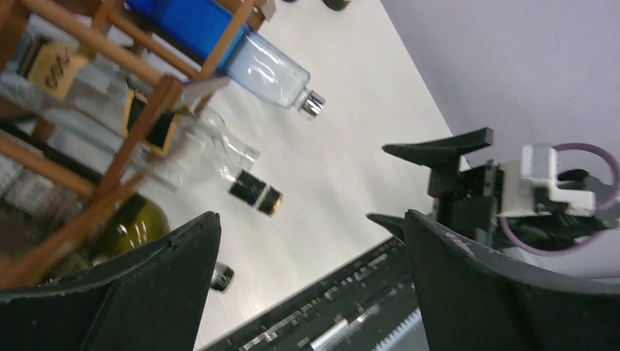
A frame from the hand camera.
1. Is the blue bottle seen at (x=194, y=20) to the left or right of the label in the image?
right
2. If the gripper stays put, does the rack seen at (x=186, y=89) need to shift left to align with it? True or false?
False.
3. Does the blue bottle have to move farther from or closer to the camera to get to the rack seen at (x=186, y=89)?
closer
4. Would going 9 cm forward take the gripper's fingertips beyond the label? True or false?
False.
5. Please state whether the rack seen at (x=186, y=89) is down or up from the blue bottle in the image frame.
down
